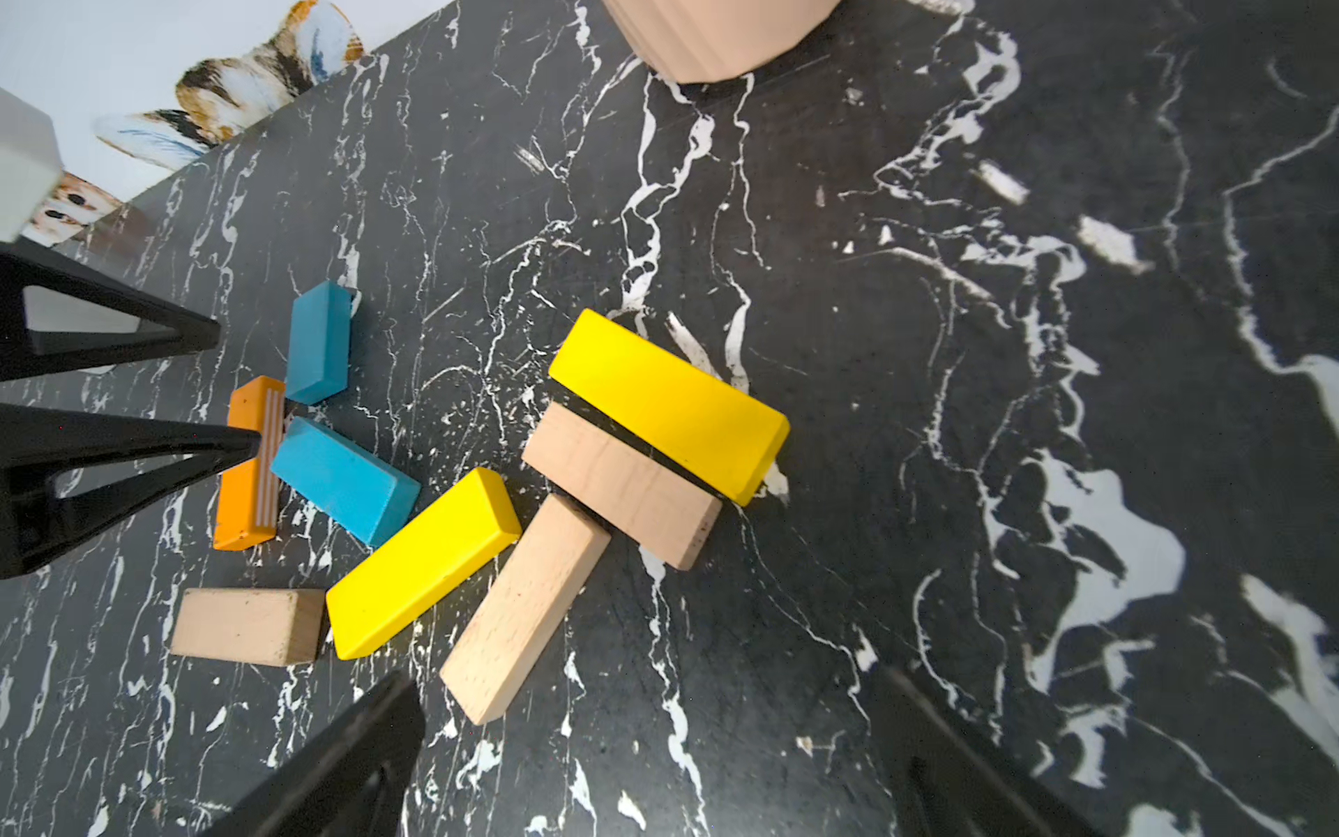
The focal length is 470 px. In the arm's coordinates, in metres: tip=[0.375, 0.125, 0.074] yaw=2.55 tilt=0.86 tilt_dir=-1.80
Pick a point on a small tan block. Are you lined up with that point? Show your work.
Small tan block: at (560, 547)
Where the gripper would land if lowered straight down: (727, 655)
Error right in the image: about -0.056 m
Error up in the image: about 0.031 m
Image right, in the arm's axes = (cos(yaw), sin(yaw)) = (cos(2.55), sin(2.55)) = (-0.830, 0.558)
Image up, in the arm's axes = (-sin(yaw), cos(yaw)) = (-0.558, -0.830)
Move = error right * image right + error up * image up = -0.056 * (-0.830, 0.558) + 0.031 * (-0.558, -0.830) = (0.029, -0.057) m
Goal = tip + move = (0.375, 0.125) + (0.029, -0.057) = (0.404, 0.068) m
Distance to move = sqrt(0.029^2 + (-0.057)^2) = 0.064 m
Lined up (within 0.02 m)? 0.064 >= 0.02, so no
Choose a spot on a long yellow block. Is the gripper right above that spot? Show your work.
Long yellow block: at (467, 527)
Where the gripper would land if lowered straight down: (727, 655)
Error right in the image: about -0.099 m
Error up in the image: about 0.040 m
Image right, in the arm's axes = (cos(yaw), sin(yaw)) = (cos(2.55), sin(2.55)) = (-0.830, 0.558)
Image up, in the arm's axes = (-sin(yaw), cos(yaw)) = (-0.558, -0.830)
Move = error right * image right + error up * image up = -0.099 * (-0.830, 0.558) + 0.040 * (-0.558, -0.830) = (0.060, -0.088) m
Goal = tip + move = (0.375, 0.125) + (0.060, -0.088) = (0.435, 0.037) m
Distance to move = sqrt(0.060^2 + (-0.088)^2) = 0.107 m
Lined up (within 0.02 m)? 0.107 >= 0.02, so no
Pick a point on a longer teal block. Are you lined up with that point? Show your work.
Longer teal block: at (332, 472)
Where the gripper would land if lowered straight down: (727, 655)
Error right in the image: about -0.184 m
Error up in the image: about 0.066 m
Image right, in the arm's axes = (cos(yaw), sin(yaw)) = (cos(2.55), sin(2.55)) = (-0.830, 0.558)
Image up, in the arm's axes = (-sin(yaw), cos(yaw)) = (-0.558, -0.830)
Move = error right * image right + error up * image up = -0.184 * (-0.830, 0.558) + 0.066 * (-0.558, -0.830) = (0.116, -0.157) m
Goal = tip + move = (0.375, 0.125) + (0.116, -0.157) = (0.491, -0.032) m
Distance to move = sqrt(0.116^2 + (-0.157)^2) = 0.195 m
Lined up (within 0.02 m)? 0.195 >= 0.02, so no
